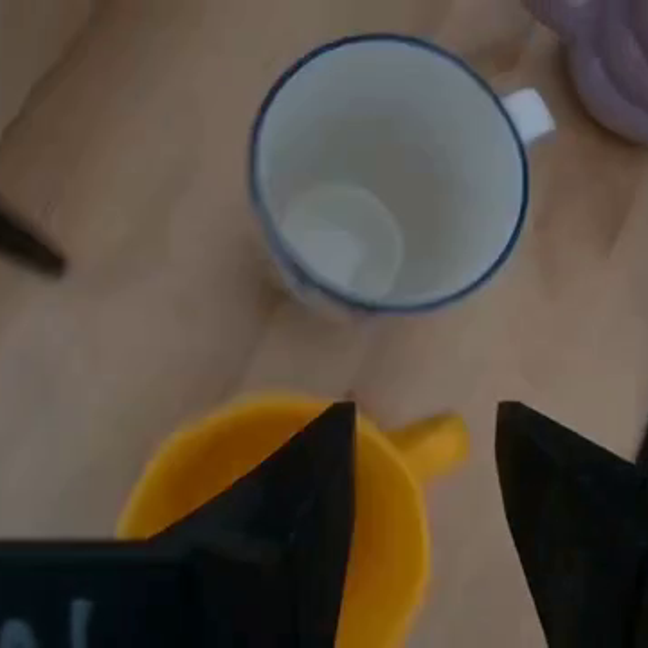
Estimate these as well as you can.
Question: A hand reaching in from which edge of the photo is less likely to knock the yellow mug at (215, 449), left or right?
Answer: right

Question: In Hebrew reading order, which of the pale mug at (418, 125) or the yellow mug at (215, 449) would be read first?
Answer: the pale mug

